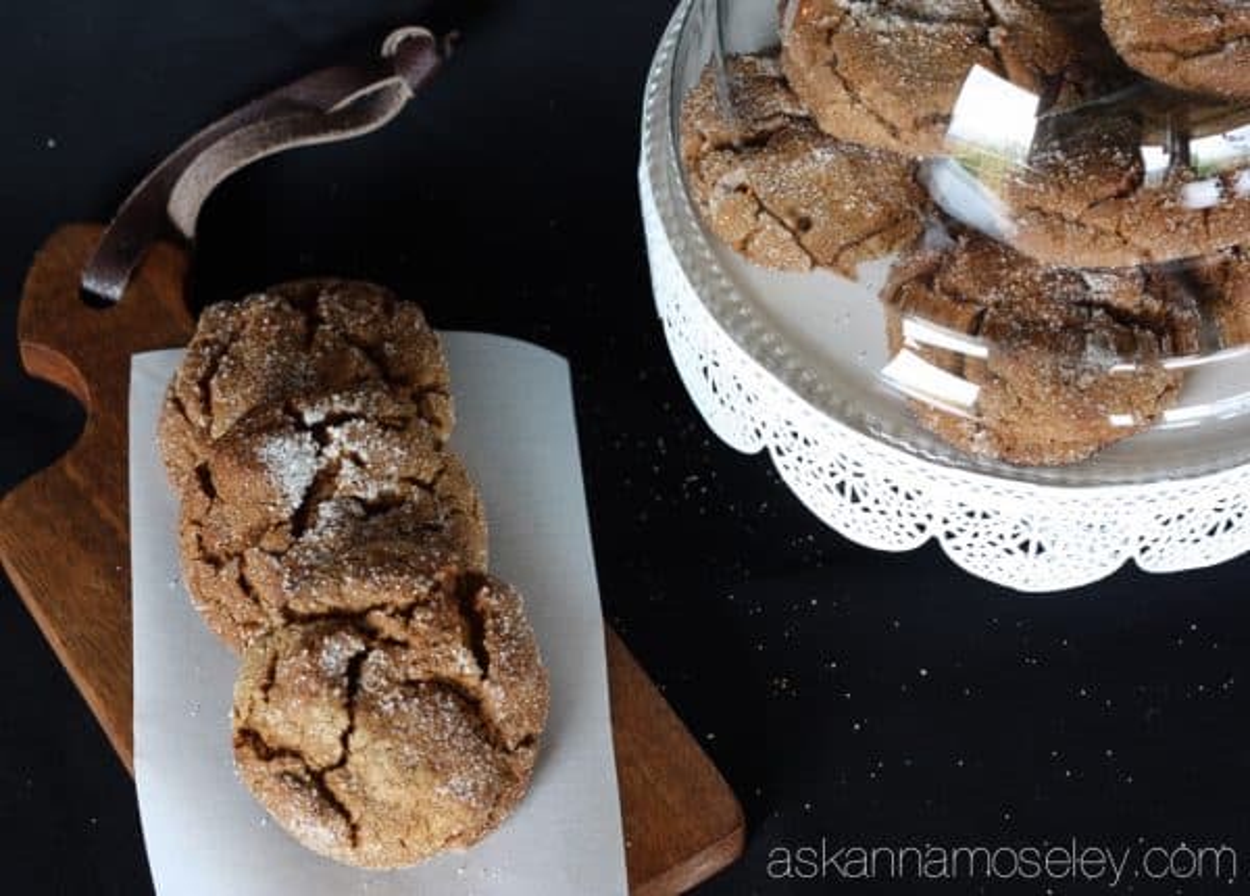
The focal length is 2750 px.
Of the cookie @ (1042, 351) and the point at (505, 351), the more distant from the viewpoint is the point at (505, 351).
Between the cookie on parchment paper @ (394, 724) and the point at (619, 67), the one lying at greater depth is the point at (619, 67).
The distance separating the stack of cookie @ (348, 574) and the point at (384, 534) is roughly 0.018m.
The cookie on parchment paper @ (394, 724) lies at a distance from the cookie @ (1042, 351) of about 0.196m.
The stack of cookie @ (348, 574) lies at roughly 0.738m from the camera.
The segment joining the point at (807, 724) and the point at (619, 67) has a length of 0.253m.
